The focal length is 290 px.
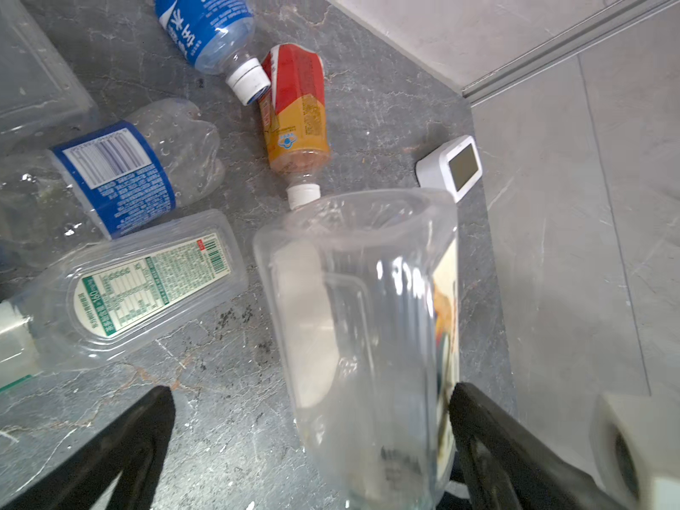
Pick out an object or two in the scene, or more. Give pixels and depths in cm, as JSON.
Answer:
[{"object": "blue-label bottle", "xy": [117, 177], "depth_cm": 14.3}, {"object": "orange bottle", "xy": [296, 115], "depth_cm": 23.8}, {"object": "flat bottle", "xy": [143, 283], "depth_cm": 14.4}]

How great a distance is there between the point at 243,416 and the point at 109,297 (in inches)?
5.83

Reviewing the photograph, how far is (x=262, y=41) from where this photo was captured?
28.6cm

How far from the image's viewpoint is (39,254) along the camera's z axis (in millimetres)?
127

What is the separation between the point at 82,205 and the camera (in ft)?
0.440

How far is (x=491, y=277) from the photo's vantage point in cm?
60.9

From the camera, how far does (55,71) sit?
129 millimetres

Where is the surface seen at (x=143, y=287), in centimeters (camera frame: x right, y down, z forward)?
(-10.5, 1.6, 14.4)

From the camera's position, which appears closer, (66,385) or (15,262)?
(15,262)

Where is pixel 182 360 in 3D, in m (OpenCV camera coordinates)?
(-0.118, 0.073, 0.206)

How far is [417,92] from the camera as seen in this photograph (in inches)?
19.78

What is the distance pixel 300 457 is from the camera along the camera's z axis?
0.871ft

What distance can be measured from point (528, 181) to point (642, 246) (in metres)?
0.204

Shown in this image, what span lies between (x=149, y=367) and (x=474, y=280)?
52.7cm

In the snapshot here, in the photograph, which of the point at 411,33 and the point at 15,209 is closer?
the point at 15,209

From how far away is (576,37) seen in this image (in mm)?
550

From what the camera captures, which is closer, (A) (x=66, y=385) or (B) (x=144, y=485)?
(B) (x=144, y=485)

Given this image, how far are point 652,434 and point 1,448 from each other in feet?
0.957
